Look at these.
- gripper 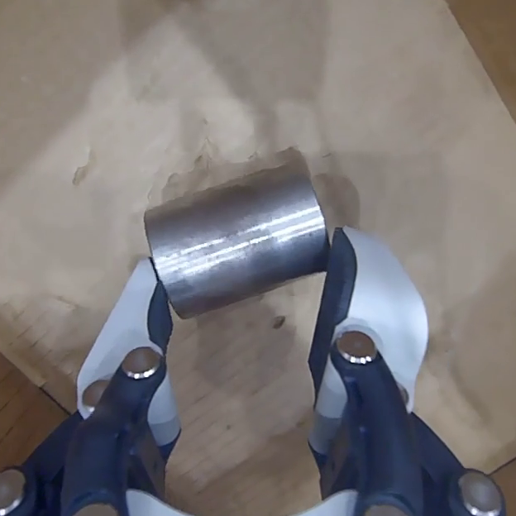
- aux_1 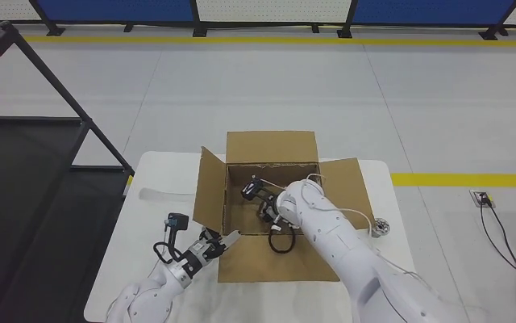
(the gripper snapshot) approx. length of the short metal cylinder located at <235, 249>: 4.9 centimeters
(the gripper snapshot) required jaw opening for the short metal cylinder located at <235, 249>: 3.4 centimeters
